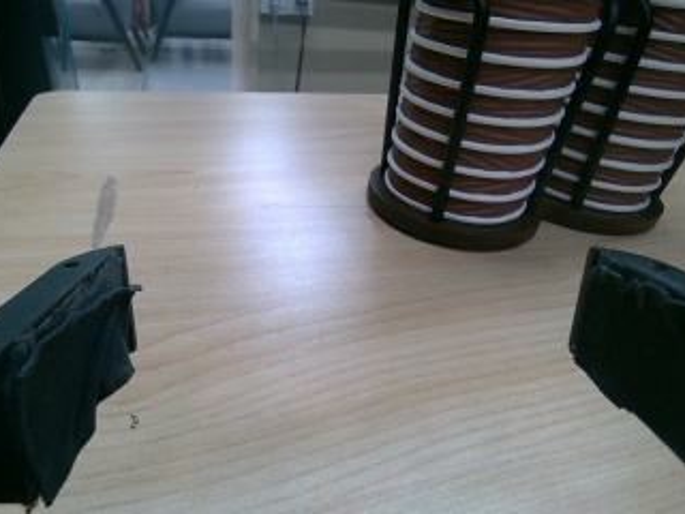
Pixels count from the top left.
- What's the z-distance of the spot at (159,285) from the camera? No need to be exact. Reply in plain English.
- I'd say 207 mm.
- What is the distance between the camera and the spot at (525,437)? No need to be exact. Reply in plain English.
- 166 mm from the camera.
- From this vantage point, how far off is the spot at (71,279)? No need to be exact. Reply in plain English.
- I'd estimate 73 mm.
